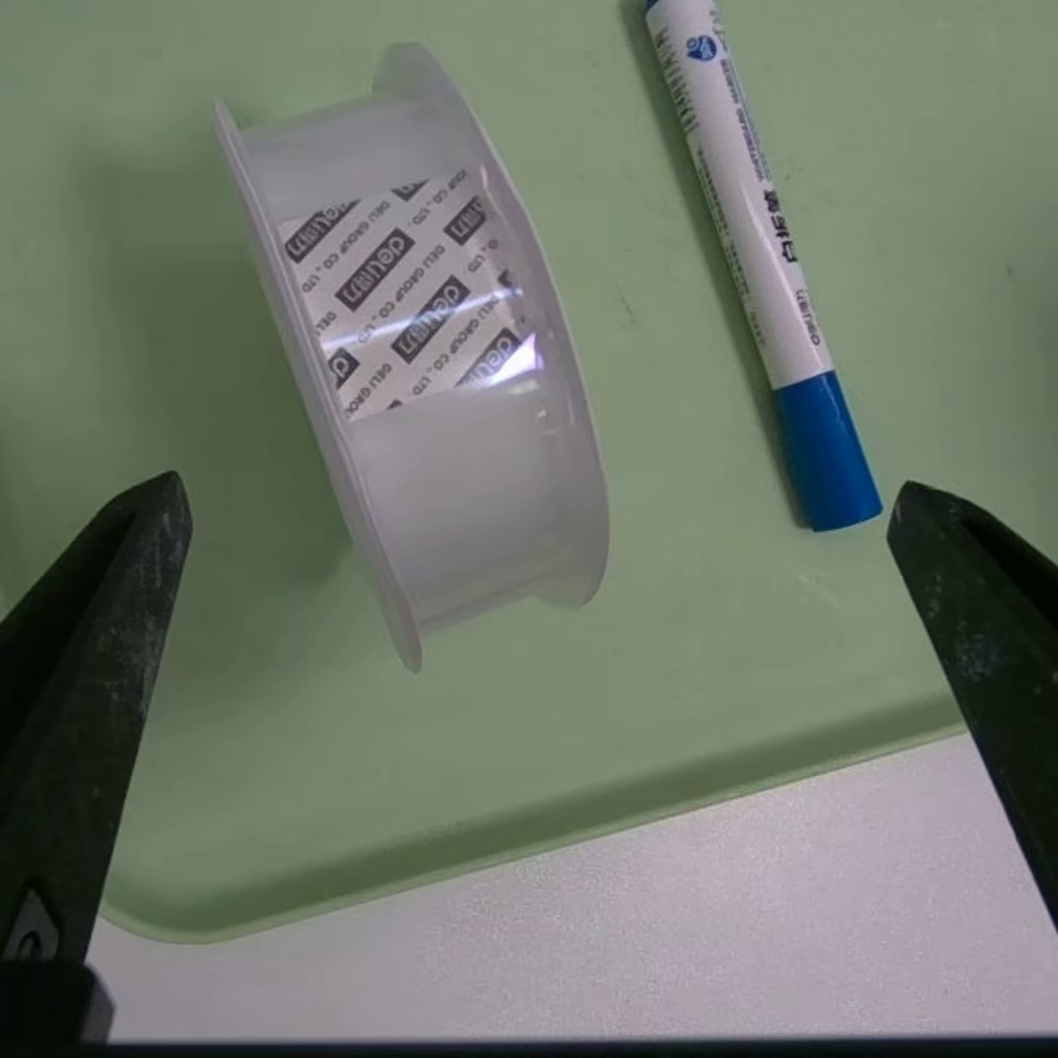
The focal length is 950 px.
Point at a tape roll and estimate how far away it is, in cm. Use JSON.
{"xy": [423, 428], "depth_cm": 13.2}
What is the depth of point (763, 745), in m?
0.245
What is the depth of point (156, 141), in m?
0.225
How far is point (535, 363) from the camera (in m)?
0.135
